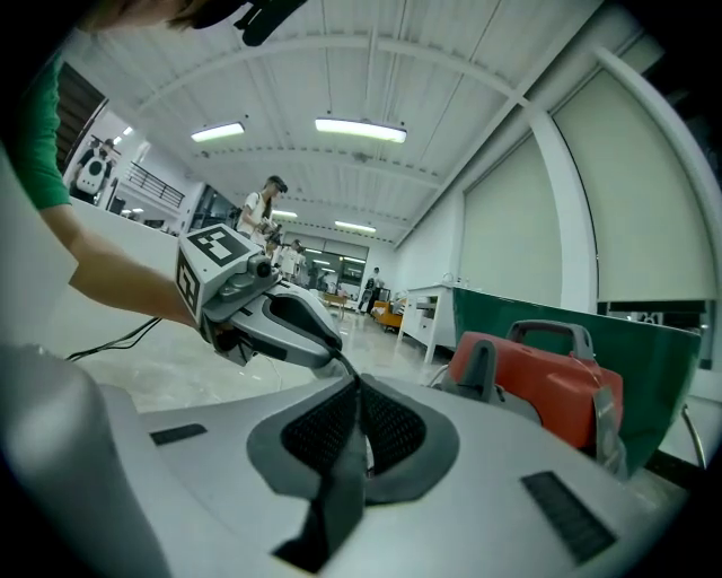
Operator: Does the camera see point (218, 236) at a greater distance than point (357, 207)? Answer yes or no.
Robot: no
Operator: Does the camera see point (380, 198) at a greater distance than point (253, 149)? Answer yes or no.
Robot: yes
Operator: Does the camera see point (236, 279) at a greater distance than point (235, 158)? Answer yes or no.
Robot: no
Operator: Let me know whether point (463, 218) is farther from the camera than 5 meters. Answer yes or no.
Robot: no
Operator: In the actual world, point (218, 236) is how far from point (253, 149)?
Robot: They're about 4.06 meters apart.
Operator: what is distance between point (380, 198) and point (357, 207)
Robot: About 0.84 meters, straight-line.
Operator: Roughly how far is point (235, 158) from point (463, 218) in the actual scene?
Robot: Close to 4.50 meters.
